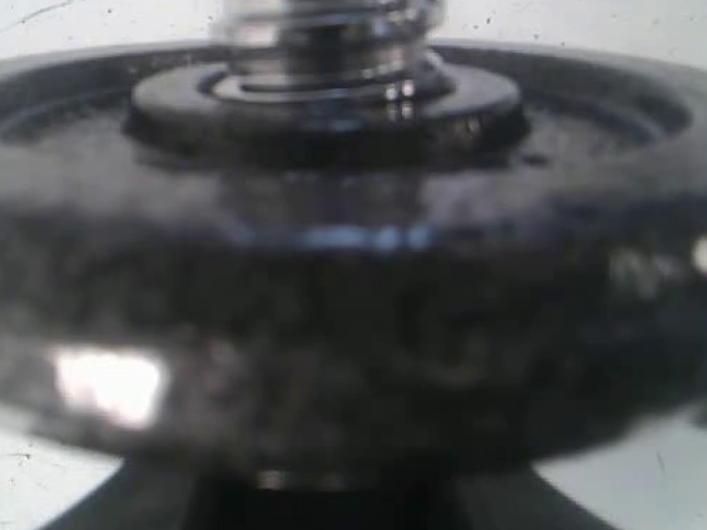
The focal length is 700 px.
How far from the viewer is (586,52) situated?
19.9 cm

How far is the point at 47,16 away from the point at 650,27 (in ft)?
0.569

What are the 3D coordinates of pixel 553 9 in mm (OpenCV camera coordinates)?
(57, -73, 199)

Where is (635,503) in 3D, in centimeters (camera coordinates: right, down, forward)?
(7.3, 6.1, 19.4)

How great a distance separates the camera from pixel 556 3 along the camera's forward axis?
0.199m

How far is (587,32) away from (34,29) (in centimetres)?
16.0

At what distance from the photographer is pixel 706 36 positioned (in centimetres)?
20.0

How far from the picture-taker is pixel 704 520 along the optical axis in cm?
19.4

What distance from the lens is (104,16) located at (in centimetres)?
19.7

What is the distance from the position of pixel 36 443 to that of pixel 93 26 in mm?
120

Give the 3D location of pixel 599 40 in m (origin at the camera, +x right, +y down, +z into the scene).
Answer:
(0.069, -0.063, 0.200)

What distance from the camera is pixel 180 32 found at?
0.197 meters

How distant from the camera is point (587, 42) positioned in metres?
0.200

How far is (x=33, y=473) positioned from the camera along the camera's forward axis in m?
0.198

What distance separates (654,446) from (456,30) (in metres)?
0.124

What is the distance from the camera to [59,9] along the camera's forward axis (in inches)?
7.80
